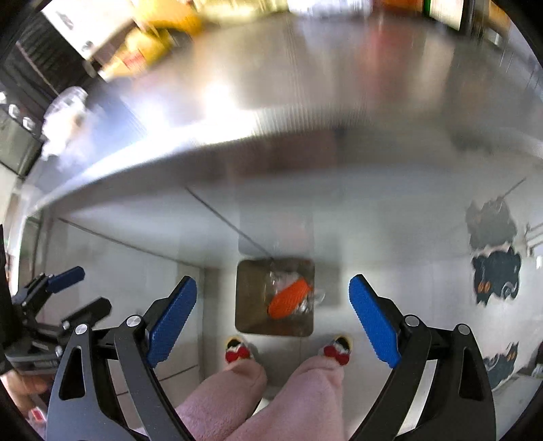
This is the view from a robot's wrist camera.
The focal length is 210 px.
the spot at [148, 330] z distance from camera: 2.6 inches.
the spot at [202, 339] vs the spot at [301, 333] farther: The spot at [202, 339].
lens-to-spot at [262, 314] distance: 19.9 inches.
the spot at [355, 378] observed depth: 25.1 inches.
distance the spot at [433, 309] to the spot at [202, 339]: 41.5 inches.
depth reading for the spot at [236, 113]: 3.1 inches.
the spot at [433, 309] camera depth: 25.3 inches.
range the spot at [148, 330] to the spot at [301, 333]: 18.2 inches.
